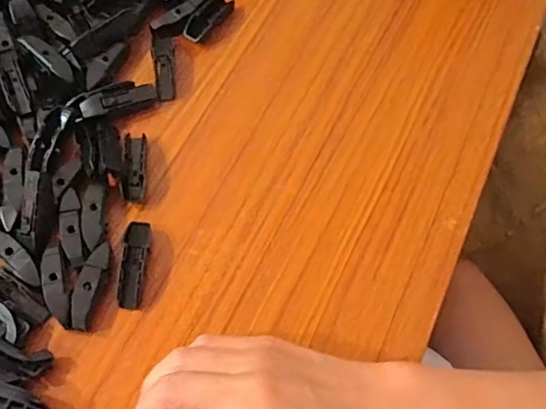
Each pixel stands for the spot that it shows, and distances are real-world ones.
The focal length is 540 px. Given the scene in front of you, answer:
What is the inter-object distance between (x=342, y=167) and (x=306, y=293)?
9.4 cm

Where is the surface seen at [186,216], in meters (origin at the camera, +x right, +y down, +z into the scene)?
(-0.056, 0.008, 0.350)

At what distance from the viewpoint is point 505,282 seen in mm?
578

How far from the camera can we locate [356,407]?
26.6cm

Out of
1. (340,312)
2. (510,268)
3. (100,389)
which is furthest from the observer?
(510,268)

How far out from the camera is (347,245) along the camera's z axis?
35.7 centimetres

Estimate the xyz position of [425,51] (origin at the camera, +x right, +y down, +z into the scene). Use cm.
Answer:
(11.5, -11.7, 43.0)

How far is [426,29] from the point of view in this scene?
1.442 feet

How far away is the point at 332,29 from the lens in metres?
0.434

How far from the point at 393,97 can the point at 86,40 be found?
0.226 m

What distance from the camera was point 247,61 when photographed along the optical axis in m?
0.412

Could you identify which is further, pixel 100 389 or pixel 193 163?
pixel 193 163

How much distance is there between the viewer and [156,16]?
40.6 cm

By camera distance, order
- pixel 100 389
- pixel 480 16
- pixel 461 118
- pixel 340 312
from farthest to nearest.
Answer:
1. pixel 480 16
2. pixel 461 118
3. pixel 340 312
4. pixel 100 389

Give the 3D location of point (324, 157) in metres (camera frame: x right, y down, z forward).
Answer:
(0.035, -0.033, 0.381)

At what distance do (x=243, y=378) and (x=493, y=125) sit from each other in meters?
0.269

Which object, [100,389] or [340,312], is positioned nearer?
[100,389]

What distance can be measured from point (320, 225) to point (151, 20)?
20.1 cm

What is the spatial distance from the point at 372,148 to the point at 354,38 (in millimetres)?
99

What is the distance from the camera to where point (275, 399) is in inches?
9.80

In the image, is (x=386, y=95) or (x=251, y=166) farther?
(x=386, y=95)

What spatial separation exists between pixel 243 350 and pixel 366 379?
62 mm

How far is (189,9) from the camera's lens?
1.337 feet
